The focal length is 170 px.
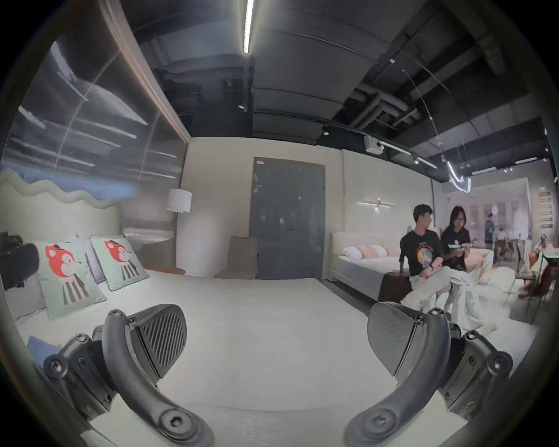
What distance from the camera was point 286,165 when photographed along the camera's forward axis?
10.043ft

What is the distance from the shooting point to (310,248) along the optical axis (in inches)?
121.04

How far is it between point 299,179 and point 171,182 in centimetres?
233.1

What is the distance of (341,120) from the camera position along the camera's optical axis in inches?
125.18

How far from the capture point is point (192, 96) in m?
2.562

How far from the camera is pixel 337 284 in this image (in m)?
2.751

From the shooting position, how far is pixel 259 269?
114.47 inches

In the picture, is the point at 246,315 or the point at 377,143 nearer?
the point at 246,315

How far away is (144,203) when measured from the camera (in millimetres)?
1671

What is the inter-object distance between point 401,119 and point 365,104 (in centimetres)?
93.6

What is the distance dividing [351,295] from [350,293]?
61 mm

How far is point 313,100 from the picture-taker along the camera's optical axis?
190.1cm

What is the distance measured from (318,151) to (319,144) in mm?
197

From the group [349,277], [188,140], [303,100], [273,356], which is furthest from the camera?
[188,140]

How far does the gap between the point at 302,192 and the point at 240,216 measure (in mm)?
1233

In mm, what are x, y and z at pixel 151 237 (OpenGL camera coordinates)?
(-1777, -179, -1844)

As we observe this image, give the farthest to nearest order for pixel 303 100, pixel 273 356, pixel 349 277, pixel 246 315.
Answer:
pixel 349 277, pixel 303 100, pixel 246 315, pixel 273 356

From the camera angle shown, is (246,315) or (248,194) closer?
(246,315)

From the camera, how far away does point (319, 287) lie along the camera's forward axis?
3.896ft

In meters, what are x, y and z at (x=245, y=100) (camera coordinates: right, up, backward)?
(-0.447, 1.640, -1.767)

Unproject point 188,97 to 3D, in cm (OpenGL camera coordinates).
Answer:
(-201.3, 280.5, -259.5)

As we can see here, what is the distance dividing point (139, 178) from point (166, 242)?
3.752 ft

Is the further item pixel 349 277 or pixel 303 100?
pixel 349 277
